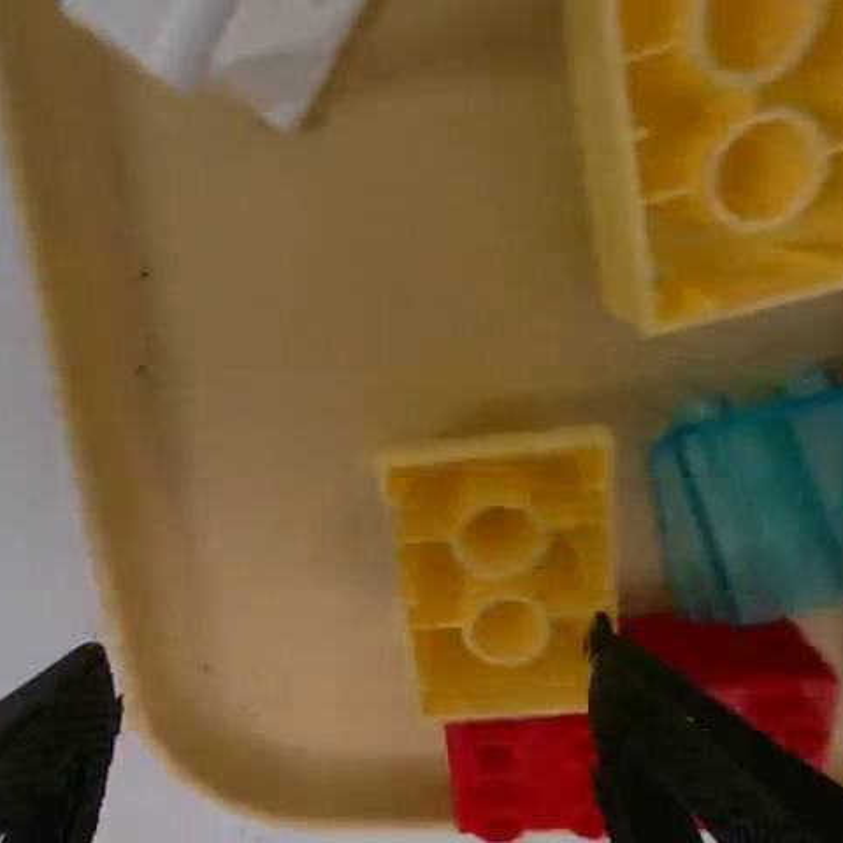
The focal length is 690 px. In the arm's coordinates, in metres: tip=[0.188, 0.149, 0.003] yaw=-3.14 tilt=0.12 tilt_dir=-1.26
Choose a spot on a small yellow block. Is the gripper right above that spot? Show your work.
Small yellow block: pixel (510, 582)
Spot straight below the gripper: (360, 549)
Gap right in the image ~ 0.024 m
Gap up in the image ~ 0.007 m (measured parallel to the ground, though from here the point appears below the landing spot)
Image right, in the arm's axes = (cos(yaw), sin(yaw)) = (cos(-3.14), sin(-3.14)) = (-1.000, -0.002)
Image up, in the arm's axes = (-sin(yaw), cos(yaw)) = (0.002, -1.000)
Move = gap right * image right + gap up * image up = 0.024 * (-1.000, -0.002) + 0.007 * (0.002, -1.000) = (-0.024, -0.007) m
New position = tip + move = (0.188, 0.149) + (-0.024, -0.007) = (0.164, 0.142) m
Length of the move = sqrt((-0.024)**2 + (-0.007)**2) = 0.025 m
Lined up (within 0.02 m)? 0.025 >= 0.02, so no
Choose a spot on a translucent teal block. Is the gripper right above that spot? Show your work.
Translucent teal block: pixel (775, 501)
Spot straight below the gripper: (360, 549)
Gap right in the image ~ 0.065 m
Gap up in the image ~ 0.018 m
Image right, in the arm's axes = (cos(yaw), sin(yaw)) = (cos(-3.14), sin(-3.14)) = (-1.000, -0.002)
Image up, in the arm's axes = (-sin(yaw), cos(yaw)) = (0.002, -1.000)
Move = gap right * image right + gap up * image up = 0.065 * (-1.000, -0.002) + 0.018 * (0.002, -1.000) = (-0.065, -0.018) m
New position = tip + move = (0.188, 0.149) + (-0.065, -0.018) = (0.123, 0.131) m
Length of the move = sqrt((-0.065)**2 + (-0.018)**2) = 0.067 m
Lined up (within 0.02 m)? 0.067 >= 0.02, so no
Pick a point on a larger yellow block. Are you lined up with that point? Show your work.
Larger yellow block: pixel (757, 167)
Spot straight below the gripper: (360, 549)
Gap right in the image ~ 0.048 m
Gap up in the image ~ 0.066 m
Image right, in the arm's axes = (cos(yaw), sin(yaw)) = (cos(-3.14), sin(-3.14)) = (-1.000, -0.002)
Image up, in the arm's axes = (-sin(yaw), cos(yaw)) = (0.002, -1.000)
Move = gap right * image right + gap up * image up = 0.048 * (-1.000, -0.002) + 0.066 * (0.002, -1.000) = (-0.048, -0.066) m
New position = tip + move = (0.188, 0.149) + (-0.048, -0.066) = (0.140, 0.083) m
Length of the move = sqrt((-0.048)**2 + (-0.066)**2) = 0.082 m
Lined up (within 0.02 m)? 0.082 >= 0.02, so no
